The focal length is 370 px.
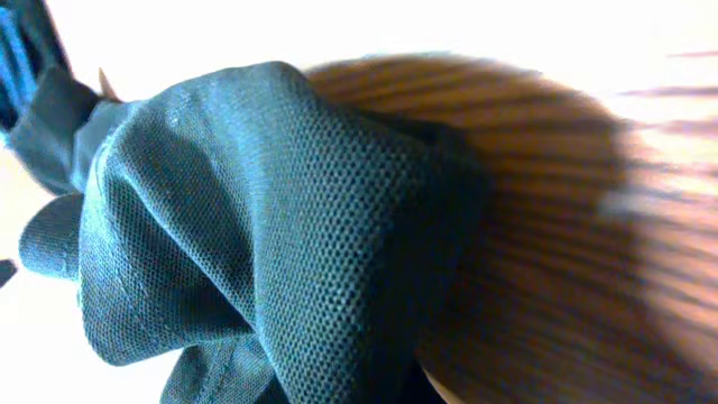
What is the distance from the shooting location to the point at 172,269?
0.295 ft

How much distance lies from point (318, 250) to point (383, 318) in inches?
0.64

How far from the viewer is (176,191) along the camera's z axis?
0.283ft

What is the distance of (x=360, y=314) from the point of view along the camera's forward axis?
0.198 ft

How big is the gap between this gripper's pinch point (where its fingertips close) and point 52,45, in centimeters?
51.6

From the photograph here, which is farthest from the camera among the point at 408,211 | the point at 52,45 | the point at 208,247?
the point at 52,45

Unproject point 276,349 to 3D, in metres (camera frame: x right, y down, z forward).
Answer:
(-0.014, 0.027, 0.066)

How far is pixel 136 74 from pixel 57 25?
23.4 cm

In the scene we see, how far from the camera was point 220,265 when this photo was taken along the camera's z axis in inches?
3.25

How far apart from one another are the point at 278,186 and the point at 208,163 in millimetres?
30

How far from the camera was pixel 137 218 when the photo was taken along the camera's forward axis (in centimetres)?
9.0

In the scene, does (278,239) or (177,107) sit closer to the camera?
(278,239)

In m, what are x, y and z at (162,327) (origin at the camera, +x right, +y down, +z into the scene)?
(-0.049, 0.032, 0.091)

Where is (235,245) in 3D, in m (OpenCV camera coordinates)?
(-0.028, 0.010, 0.084)

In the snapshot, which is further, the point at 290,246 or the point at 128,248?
the point at 128,248

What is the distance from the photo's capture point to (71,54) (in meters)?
0.361

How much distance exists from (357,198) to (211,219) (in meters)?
0.043

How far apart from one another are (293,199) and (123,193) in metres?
0.053

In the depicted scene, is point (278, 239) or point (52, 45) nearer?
point (278, 239)

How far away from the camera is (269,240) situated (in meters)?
0.069

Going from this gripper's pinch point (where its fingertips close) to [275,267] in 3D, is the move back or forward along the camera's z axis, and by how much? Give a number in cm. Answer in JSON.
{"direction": "back", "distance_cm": 2.7}

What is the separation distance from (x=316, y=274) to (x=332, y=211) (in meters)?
0.011

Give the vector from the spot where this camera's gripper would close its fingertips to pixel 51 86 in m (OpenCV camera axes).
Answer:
(-0.218, -0.117, 0.163)

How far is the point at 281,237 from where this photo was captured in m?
0.067

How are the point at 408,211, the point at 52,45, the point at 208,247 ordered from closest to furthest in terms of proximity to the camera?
the point at 408,211
the point at 208,247
the point at 52,45

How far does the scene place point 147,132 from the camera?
9.2cm
